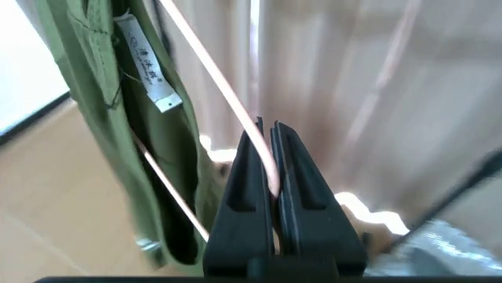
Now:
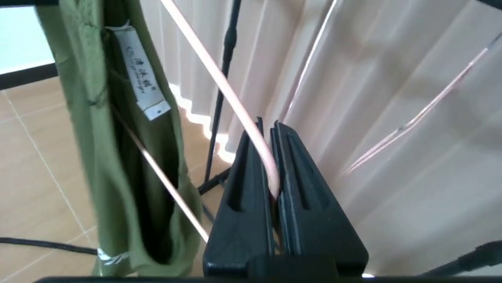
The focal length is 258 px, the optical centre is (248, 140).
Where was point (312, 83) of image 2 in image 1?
[267, 58]
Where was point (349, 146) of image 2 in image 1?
[325, 105]
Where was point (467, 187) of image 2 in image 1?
[448, 103]
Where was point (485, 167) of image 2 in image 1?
[458, 78]
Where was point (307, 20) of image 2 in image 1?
out of view
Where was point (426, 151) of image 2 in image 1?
[399, 83]
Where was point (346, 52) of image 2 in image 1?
[287, 15]
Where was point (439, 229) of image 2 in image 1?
[436, 150]
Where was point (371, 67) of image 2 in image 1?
[317, 21]
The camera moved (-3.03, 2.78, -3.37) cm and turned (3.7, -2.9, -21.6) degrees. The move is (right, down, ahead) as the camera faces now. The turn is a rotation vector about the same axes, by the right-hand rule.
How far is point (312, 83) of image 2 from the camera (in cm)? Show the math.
Same point in image 1: (267, 58)
Lens distortion: small
Corrected for the turn = (267, 58) rotated by (-3.7, 2.9, 21.6) degrees = (305, 90)
Parallax in x = 305 - 312 = -7 px, too small to triangulate
Depth ≈ 82.0 cm
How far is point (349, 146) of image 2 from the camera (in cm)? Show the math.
Same point in image 1: (325, 105)
Lens distortion: small
Corrected for the turn = (325, 105) rotated by (-3.7, 2.9, 21.6) degrees = (343, 155)
Parallax in y = 155 - 146 = 9 px, too small to triangulate
Depth ≈ 87.5 cm
